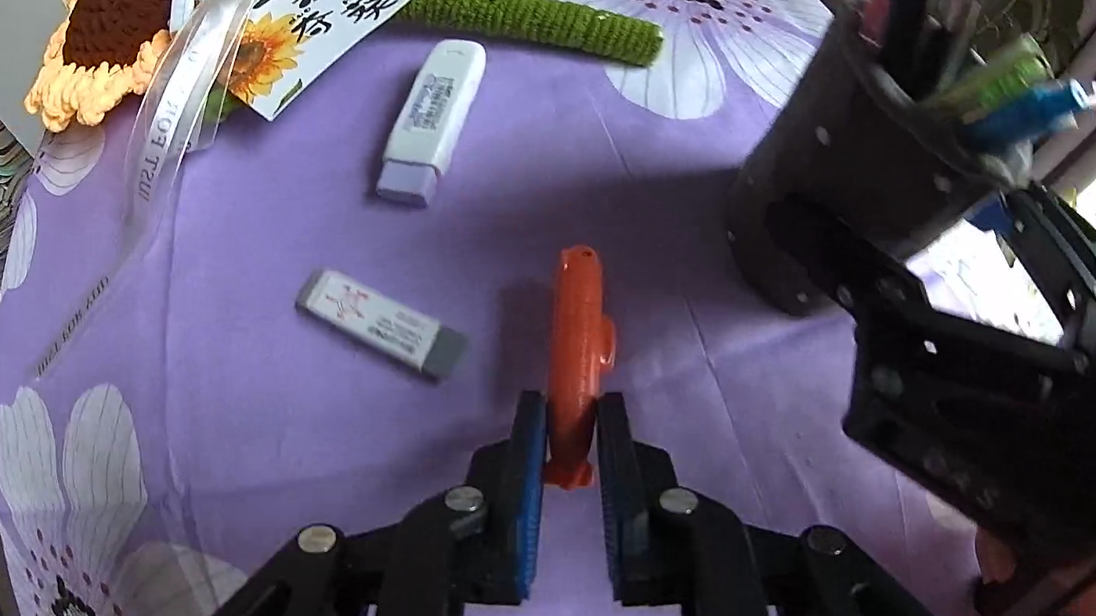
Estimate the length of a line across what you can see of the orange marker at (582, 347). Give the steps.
Physical span ≈ 6.8 cm
Edges: (574, 487), (589, 247)
Span in the image = √((589 - 574)² + (487 - 247)²) = 240 px
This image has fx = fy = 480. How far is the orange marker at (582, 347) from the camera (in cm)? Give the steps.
Depth = focal length × physical span / span in the image = 480 × 6.8 / 240 = 13.6 cm
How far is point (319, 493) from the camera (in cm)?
12.5
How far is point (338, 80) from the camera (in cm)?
19.2
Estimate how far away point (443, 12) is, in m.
0.19
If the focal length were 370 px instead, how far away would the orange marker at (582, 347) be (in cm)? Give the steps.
Depth = focal length × physical span / span in the image = 370 × 6.8 / 240 = 10.5 cm
